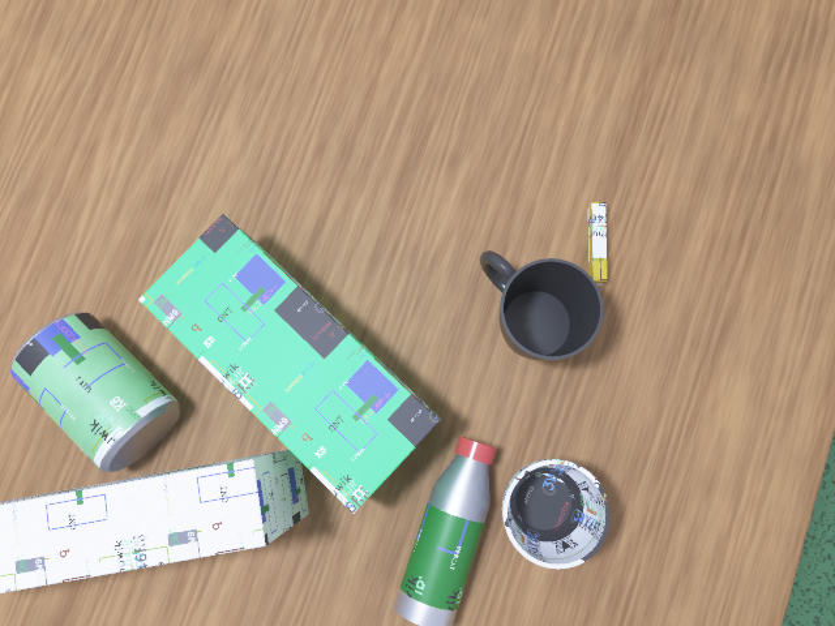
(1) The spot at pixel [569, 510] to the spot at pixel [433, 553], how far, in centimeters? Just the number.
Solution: 11.7
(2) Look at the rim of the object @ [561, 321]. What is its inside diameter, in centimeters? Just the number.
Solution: 6.6
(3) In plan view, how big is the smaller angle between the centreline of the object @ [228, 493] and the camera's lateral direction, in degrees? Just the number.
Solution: 10
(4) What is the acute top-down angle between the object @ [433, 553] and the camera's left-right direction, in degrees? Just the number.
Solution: 72
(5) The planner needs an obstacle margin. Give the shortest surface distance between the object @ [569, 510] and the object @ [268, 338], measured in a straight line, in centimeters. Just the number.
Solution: 6.6
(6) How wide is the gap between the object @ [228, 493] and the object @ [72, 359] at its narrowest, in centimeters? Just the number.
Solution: 0.8
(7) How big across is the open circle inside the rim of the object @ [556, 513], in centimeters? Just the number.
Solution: 6.8
